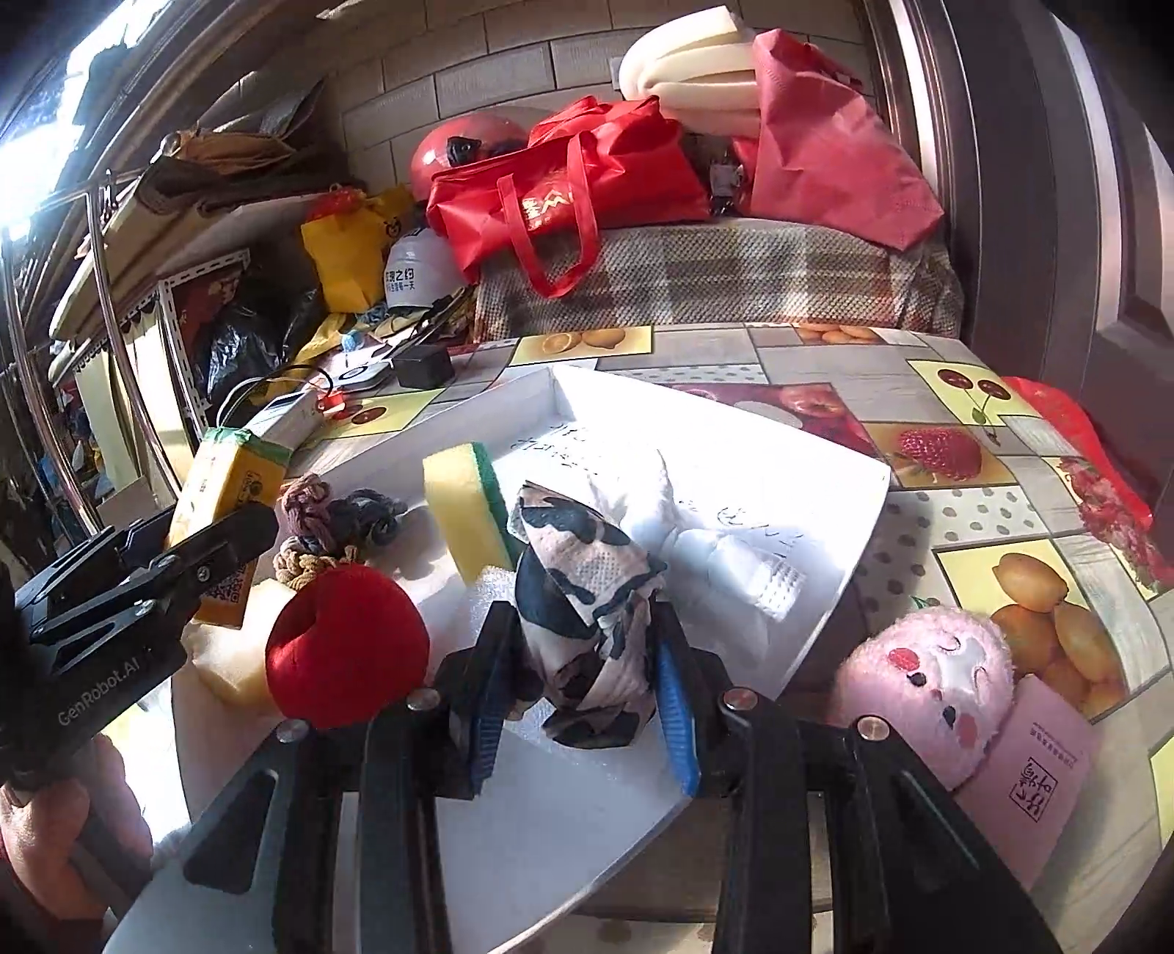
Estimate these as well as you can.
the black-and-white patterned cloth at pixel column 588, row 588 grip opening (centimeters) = 3
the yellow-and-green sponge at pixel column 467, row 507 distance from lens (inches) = 7
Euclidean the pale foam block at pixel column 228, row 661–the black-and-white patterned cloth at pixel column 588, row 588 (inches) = 7
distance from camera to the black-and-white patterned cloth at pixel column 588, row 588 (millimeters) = 103
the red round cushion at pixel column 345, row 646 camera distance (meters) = 0.12
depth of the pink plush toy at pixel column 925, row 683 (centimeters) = 10
